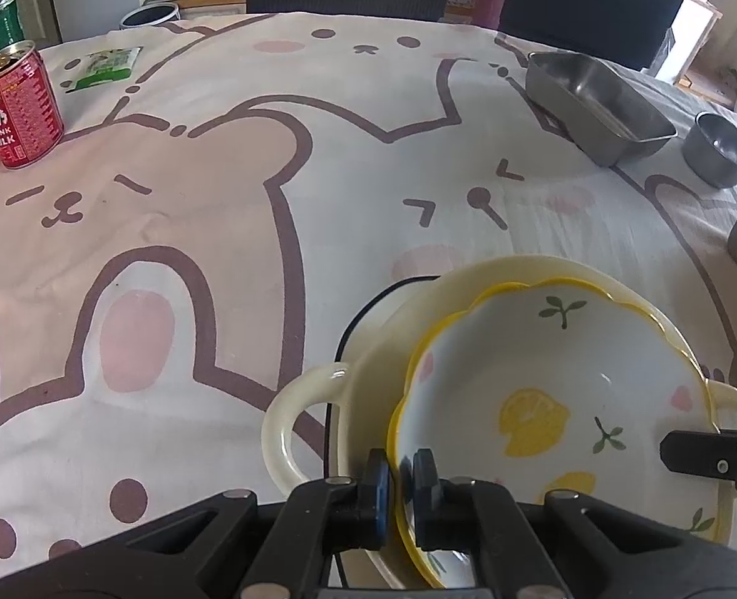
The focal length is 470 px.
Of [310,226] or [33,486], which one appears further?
[310,226]

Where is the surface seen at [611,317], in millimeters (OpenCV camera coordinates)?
(109, 6, 191)

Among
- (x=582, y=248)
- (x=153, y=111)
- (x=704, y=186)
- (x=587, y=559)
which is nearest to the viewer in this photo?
(x=587, y=559)

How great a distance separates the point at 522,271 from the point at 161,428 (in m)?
0.187

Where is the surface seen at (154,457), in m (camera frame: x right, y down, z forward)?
(-0.106, 0.074, 0.203)

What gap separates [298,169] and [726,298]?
0.355 metres

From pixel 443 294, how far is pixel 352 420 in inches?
2.52

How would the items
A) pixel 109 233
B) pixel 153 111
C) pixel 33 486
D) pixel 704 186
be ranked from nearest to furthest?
pixel 33 486 → pixel 109 233 → pixel 153 111 → pixel 704 186

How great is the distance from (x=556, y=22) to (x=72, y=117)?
38.32 inches

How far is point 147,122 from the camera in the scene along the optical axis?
33.7 centimetres

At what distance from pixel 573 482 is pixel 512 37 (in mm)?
509

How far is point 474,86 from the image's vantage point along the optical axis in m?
0.410

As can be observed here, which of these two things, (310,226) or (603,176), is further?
(603,176)

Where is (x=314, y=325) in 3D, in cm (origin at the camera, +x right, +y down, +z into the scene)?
(-2.9, 1.4, 25.2)

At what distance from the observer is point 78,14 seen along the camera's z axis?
59.65 inches

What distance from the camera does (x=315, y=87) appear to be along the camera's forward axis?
37.8 centimetres

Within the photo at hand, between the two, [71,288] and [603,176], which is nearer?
[71,288]

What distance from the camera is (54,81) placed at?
0.375 meters

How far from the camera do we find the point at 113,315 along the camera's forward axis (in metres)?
0.242

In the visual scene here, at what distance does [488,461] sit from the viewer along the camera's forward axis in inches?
7.25

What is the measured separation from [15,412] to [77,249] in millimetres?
111

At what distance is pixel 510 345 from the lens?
19.5 centimetres

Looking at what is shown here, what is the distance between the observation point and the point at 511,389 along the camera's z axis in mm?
195
